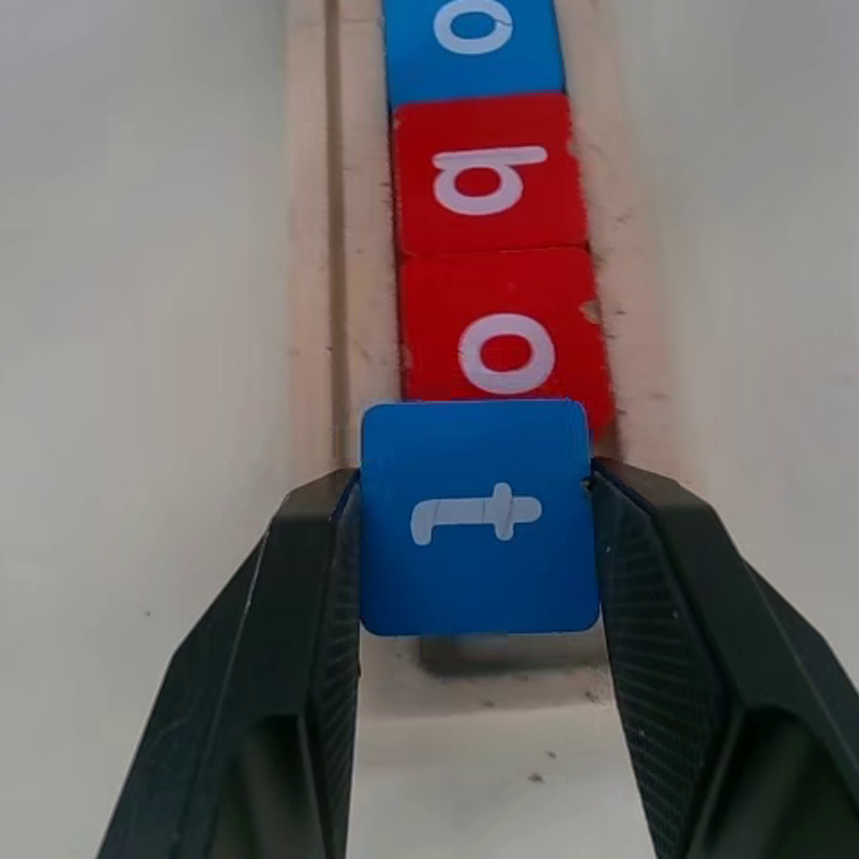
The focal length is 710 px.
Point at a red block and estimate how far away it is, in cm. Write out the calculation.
Pixel: (484, 165)
Edges: (396, 180), (576, 168)
Size in the image = √((576 − 396)² + (180 − 168)²) = 180 px
Physical size ≈ 3.0 cm
Depth = focal length × physical size ÷ size in the image = 710 × 3.0 ÷ 180 = 11.8 cm
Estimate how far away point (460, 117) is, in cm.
12.0
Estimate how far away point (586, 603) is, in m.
0.091
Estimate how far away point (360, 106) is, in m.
0.129
